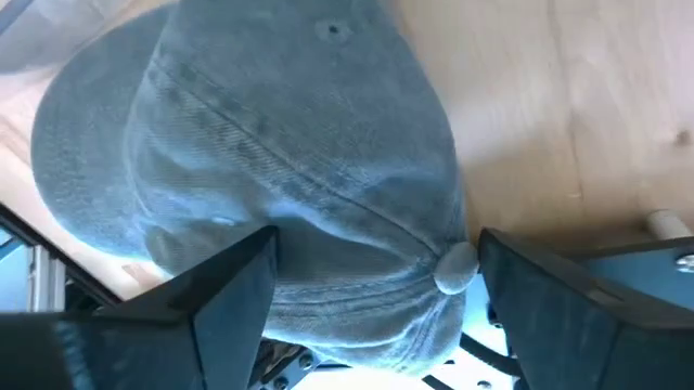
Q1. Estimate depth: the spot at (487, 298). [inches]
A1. Somewhere near 7.1 in.

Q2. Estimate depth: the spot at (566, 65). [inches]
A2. Somewhere near 5.0 in.

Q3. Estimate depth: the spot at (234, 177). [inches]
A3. Somewhere near 4.1 in.

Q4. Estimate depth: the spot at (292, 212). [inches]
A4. Somewhere near 4.1 in.

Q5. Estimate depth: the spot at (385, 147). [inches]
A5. Somewhere near 4.0 in.

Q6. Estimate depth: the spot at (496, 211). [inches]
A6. Somewhere near 6.8 in.

